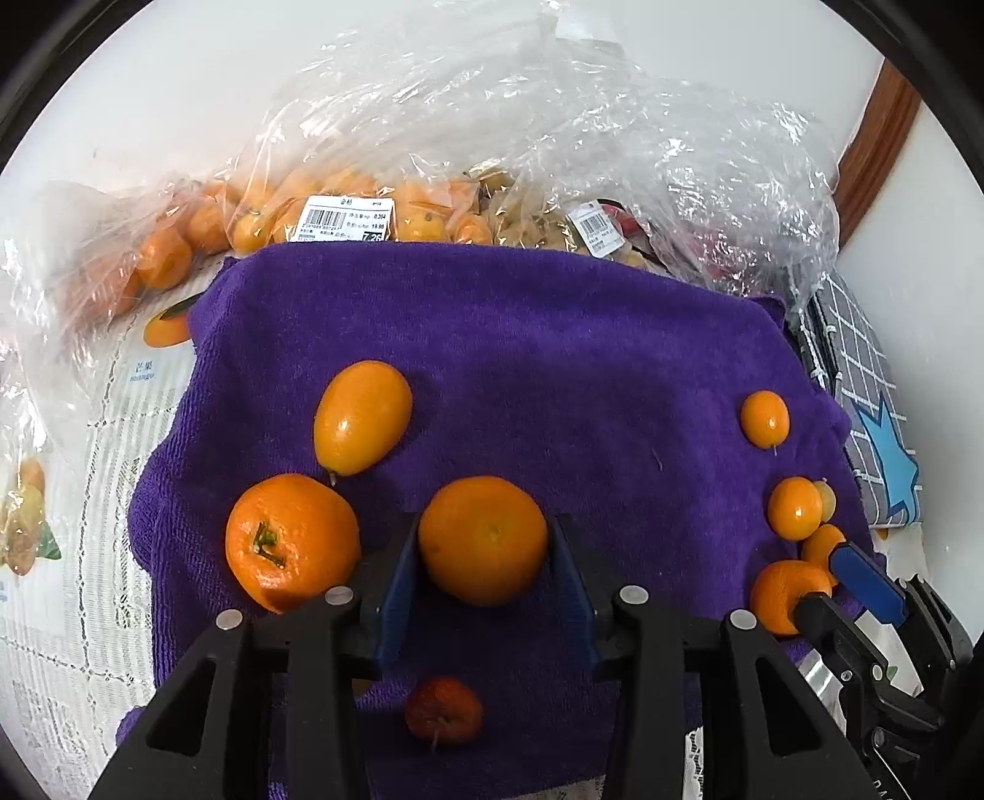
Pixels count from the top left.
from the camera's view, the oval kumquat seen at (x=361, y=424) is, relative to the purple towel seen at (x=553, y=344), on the left.
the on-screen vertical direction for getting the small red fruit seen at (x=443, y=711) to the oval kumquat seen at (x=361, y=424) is up
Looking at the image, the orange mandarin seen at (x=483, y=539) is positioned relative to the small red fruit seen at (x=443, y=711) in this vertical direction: up.
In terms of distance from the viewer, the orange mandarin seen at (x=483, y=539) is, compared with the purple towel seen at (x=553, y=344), closer.
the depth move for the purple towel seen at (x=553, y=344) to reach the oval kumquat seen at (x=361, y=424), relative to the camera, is closer
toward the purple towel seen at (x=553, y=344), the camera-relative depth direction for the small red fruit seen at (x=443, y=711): farther
